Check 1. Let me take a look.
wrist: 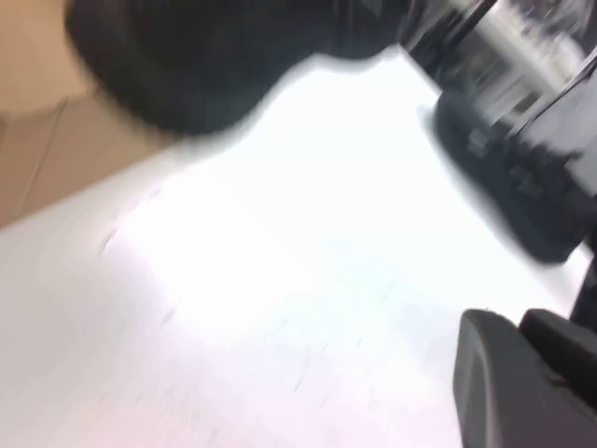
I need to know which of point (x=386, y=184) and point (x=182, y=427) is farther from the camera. Point (x=386, y=184).
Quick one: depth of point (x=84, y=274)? ~38.4 centimetres.
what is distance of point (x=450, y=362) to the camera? ~53.4 centimetres.
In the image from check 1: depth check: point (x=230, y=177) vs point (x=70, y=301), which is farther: Point (x=230, y=177).
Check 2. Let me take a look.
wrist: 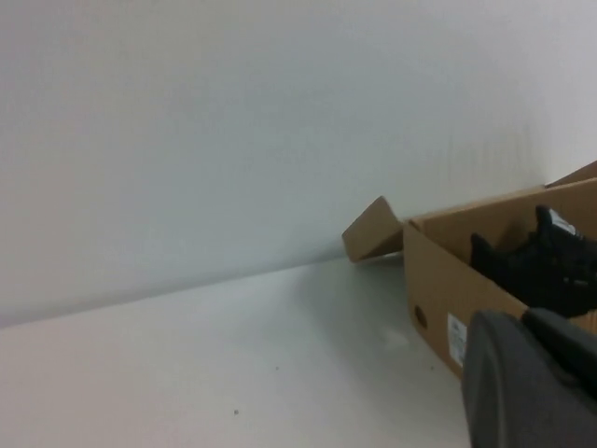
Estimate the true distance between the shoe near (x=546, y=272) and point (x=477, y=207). ~9.3 centimetres.
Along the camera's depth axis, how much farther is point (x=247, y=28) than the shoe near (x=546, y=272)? ~8.6 centimetres.
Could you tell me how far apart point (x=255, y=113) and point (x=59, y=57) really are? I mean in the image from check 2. ~22.1 centimetres.
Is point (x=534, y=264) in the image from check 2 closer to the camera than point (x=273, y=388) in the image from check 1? Nope.
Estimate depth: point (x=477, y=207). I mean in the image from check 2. ~59.2 centimetres.
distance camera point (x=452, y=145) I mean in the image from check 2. ~78.5 centimetres.
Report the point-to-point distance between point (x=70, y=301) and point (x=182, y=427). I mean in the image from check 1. ~10.9 centimetres.
